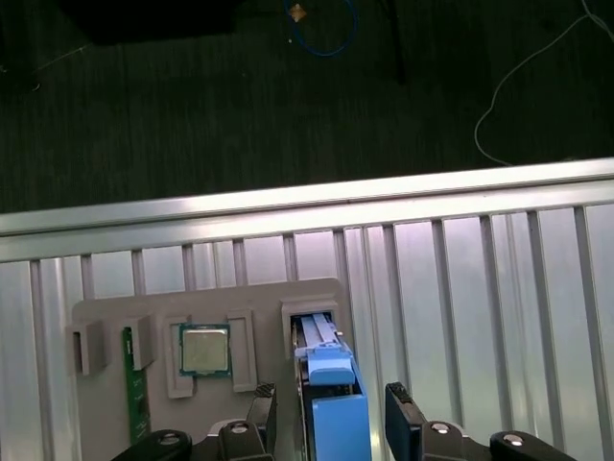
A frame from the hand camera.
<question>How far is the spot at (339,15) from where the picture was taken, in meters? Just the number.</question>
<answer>1.140</answer>
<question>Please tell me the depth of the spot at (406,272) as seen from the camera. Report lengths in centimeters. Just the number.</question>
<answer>29.7</answer>
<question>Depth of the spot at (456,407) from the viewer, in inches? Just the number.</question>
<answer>11.6</answer>
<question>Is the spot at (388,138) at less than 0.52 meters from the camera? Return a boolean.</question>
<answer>False</answer>
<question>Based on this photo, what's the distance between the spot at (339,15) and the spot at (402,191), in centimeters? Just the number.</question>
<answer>105.0</answer>
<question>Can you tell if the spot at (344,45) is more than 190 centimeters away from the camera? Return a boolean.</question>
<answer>False</answer>
